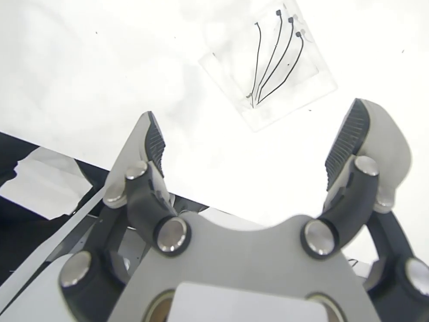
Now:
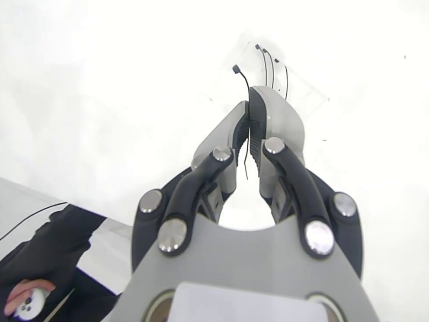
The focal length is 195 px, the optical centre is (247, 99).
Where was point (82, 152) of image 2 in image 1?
[20, 75]
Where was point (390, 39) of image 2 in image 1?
[400, 32]
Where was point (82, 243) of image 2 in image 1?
[5, 172]
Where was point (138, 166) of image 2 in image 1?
[103, 105]
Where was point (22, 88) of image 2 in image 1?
out of view
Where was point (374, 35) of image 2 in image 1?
[389, 24]
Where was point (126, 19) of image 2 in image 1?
out of view
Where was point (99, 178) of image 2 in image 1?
[45, 109]
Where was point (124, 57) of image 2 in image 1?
out of view
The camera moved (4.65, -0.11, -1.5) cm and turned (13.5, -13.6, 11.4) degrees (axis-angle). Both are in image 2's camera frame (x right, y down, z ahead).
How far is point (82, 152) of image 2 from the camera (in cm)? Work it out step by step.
Same point in image 1: (20, 75)
Lens distortion: small
With the camera's turn undone = (20, 75) rotated by (-13.5, 13.6, -11.4) degrees = (107, 155)
Parallax in x = 107 − 82 = 25 px
Pixels from centre = 107 − 247 = -140 px
Depth = (focal length × move right − pixels from centre × move ahead) / parallax = (195 × 4.65 − (-140) × (-1.5)) / 25 = (906.75 − 210) / 25 = 696.75 / 25 = 27.9 cm
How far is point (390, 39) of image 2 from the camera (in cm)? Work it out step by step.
Same point in image 1: (400, 32)
Lens distortion: small
With the camera's turn undone = (400, 32) rotated by (-13.5, 13.6, -11.4) degrees = (459, 33)
Parallax in x = 459 − 390 = 69 px
Pixels from centre = 459 − 247 = 212 px
Depth = (focal length × move right − pixels from centre × move ahead) / parallax = (195 × 4.65 − 212 × (-1.5)) / 69 = (906.75 − (-318)) / 69 = 1224.75 / 69 = 17.8 cm
